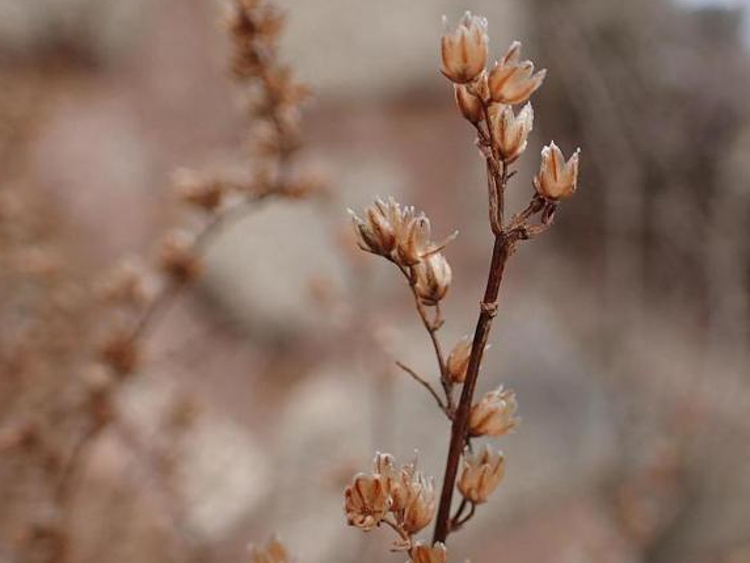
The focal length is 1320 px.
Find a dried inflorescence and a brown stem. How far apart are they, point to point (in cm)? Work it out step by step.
Dried inflorescence: at (391, 499), depth: about 7.6 cm
Brown stem: at (472, 382), depth: about 7.5 cm
Gap in the image plane: about 0.8 cm
Depth gap = 7.6 - 7.5 = 0.1 cm
Distance = sqrt(gap in the image plane^2 + depth gap^2) = sqrt(0.8^2 + 0.1^2) = 0.8 cm
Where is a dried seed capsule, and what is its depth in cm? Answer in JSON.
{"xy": [464, 49], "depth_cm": 7.2}
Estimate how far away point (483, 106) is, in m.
0.073
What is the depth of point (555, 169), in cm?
7.3
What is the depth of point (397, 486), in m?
0.076
